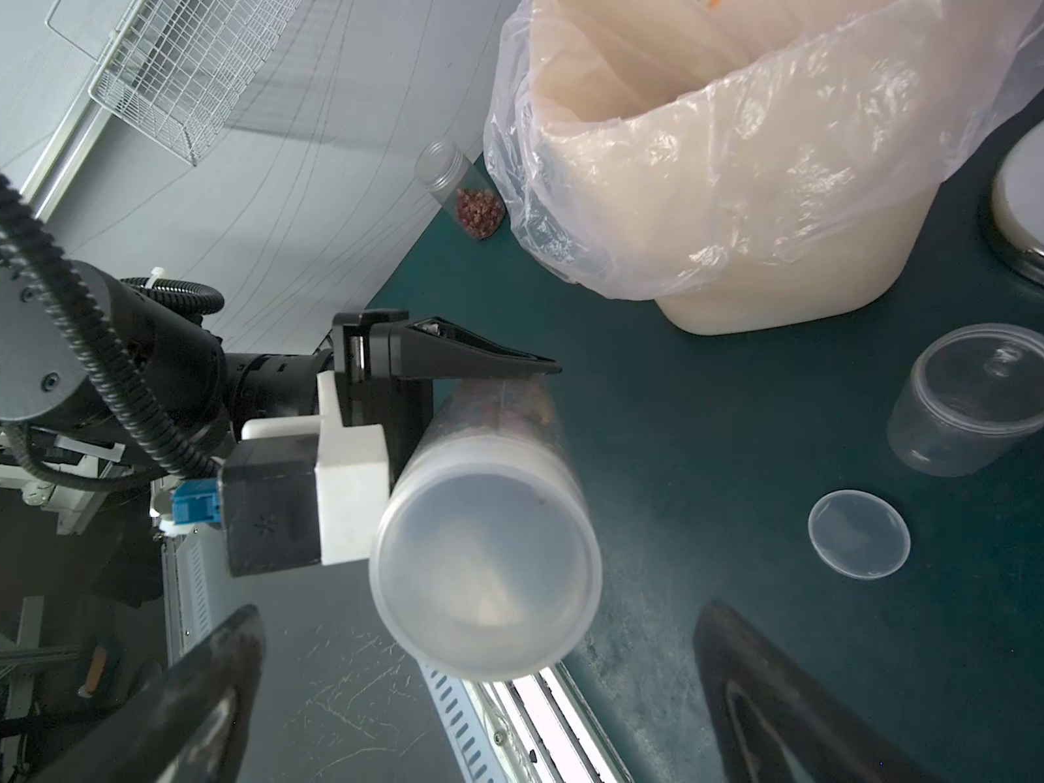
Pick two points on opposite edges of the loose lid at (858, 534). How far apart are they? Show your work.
Physical size ≈ 5.8 cm
Edge pixels: (834, 570), (882, 499)
Size in the image = √((882 - 834)² + (570 - 499)²) = 86 px
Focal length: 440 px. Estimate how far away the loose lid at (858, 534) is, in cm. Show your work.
Distance = focal length · physical size / size in the image = 440 · 5.8 / 86 = 29.7 cm
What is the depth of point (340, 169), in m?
0.631
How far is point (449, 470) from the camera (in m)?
0.097
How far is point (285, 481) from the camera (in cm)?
12.0
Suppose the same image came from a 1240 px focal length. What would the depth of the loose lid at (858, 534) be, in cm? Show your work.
Distance = focal length · physical size / size in the image = 1240 · 5.8 / 86 = 83.6 cm
